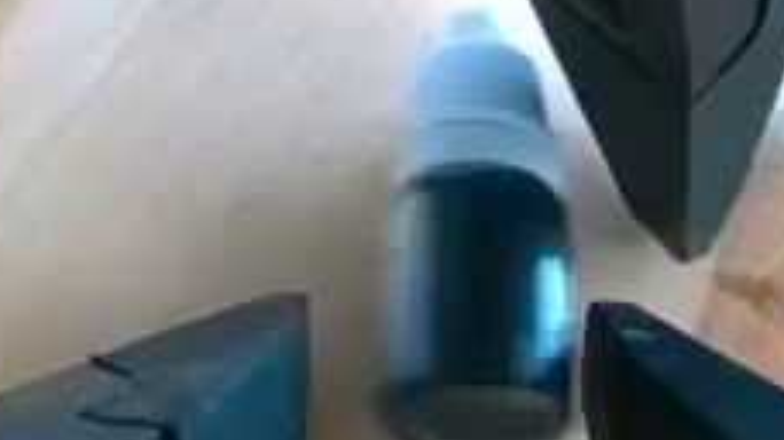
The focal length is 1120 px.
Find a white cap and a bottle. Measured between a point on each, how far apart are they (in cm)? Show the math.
White cap: at (476, 94), depth ≈ 11.6 cm
Bottle: at (483, 283), depth ≈ 9.9 cm
Difference across the image ≈ 1.8 cm
Depth difference = 11.6 − 9.9 = 1.7 cm
Total distance = √(difference across the image² + depth difference²) = √(1.8² + 1.7²) = 2.5 cm
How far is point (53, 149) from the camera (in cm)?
11.9
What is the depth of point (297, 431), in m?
0.093
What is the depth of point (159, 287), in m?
0.113
